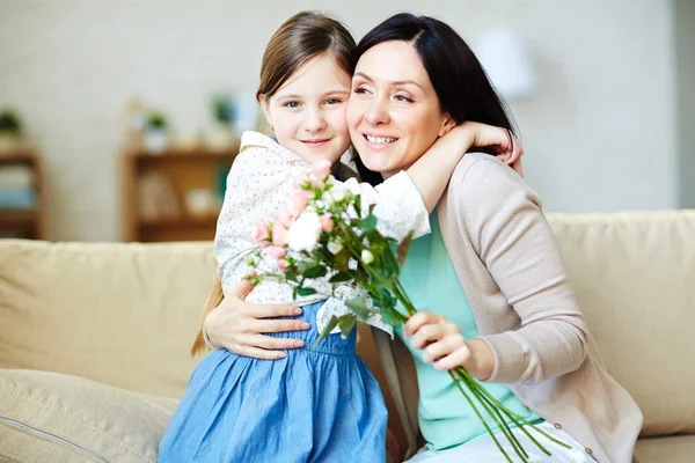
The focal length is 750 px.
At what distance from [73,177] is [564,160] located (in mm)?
3951

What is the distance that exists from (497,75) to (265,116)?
4.00 metres

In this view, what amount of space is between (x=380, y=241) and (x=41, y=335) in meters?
1.23

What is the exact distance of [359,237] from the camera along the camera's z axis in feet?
3.61

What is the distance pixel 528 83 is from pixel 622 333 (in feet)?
12.4

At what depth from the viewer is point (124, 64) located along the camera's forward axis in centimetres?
593

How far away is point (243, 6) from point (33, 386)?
4918mm

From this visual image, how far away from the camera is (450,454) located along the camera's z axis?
1439mm

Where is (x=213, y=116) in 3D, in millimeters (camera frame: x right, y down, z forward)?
(-1039, -895, 5789)

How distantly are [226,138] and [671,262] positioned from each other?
406 centimetres

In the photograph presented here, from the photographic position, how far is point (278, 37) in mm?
1678

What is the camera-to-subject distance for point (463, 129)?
153 centimetres

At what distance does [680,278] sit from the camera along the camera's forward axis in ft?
6.52

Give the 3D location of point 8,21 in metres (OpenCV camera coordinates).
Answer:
(-2.66, -1.65, 5.85)

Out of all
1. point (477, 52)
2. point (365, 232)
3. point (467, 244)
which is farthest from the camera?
point (477, 52)

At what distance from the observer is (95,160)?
603 centimetres

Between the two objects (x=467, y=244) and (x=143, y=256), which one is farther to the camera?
(x=143, y=256)

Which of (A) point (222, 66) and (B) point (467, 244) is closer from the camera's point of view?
(B) point (467, 244)

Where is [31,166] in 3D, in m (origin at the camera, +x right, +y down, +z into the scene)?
(-2.41, -0.50, 5.68)

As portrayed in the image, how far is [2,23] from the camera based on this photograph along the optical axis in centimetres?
584

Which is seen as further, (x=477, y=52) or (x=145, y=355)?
(x=477, y=52)

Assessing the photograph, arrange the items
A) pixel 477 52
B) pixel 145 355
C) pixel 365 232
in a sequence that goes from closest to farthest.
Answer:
1. pixel 365 232
2. pixel 145 355
3. pixel 477 52

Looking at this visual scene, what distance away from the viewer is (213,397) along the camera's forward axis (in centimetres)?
145
